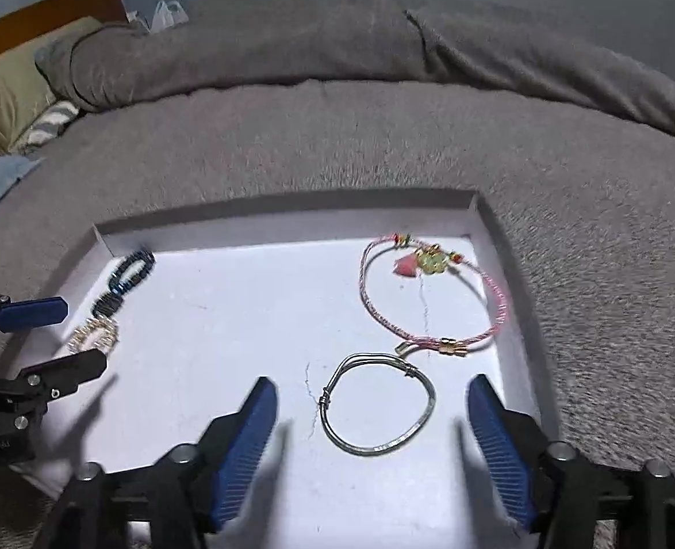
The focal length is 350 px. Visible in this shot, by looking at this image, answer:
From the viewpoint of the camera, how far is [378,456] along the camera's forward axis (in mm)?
126

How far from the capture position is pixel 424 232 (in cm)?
21.1

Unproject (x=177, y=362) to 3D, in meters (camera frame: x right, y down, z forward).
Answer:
(-0.088, 0.046, 0.174)

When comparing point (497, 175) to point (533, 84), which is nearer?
point (497, 175)

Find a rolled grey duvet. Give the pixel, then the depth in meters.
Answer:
(373, 50), 0.501 meters

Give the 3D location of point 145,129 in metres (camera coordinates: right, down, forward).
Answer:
(-0.334, -0.251, 0.507)

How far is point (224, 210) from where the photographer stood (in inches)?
8.76

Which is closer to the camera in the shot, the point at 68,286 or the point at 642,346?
the point at 642,346

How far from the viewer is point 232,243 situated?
0.236 meters

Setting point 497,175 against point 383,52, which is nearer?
point 497,175

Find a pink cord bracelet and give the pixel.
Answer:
(430, 292)

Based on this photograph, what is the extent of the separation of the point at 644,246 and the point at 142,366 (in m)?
0.351

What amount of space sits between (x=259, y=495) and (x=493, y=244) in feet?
0.531

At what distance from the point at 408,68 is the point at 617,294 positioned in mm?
479

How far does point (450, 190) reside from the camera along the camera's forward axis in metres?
0.194

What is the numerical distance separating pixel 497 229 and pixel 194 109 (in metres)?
0.550

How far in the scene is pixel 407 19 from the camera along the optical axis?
50.0 centimetres

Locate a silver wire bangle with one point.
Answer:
(379, 404)

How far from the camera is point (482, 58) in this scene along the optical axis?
1.471 feet

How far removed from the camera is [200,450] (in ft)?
0.248
